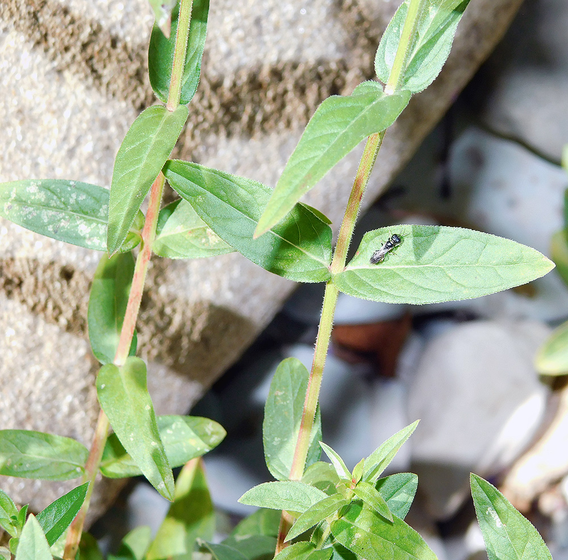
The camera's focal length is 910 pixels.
Quick check: width of the green leaf at <439, 266>? Use millimeters.
Approximately 13mm
Tell me the actual length of the green leaf at <439, 266>. Use millimeters.
Approximately 40mm
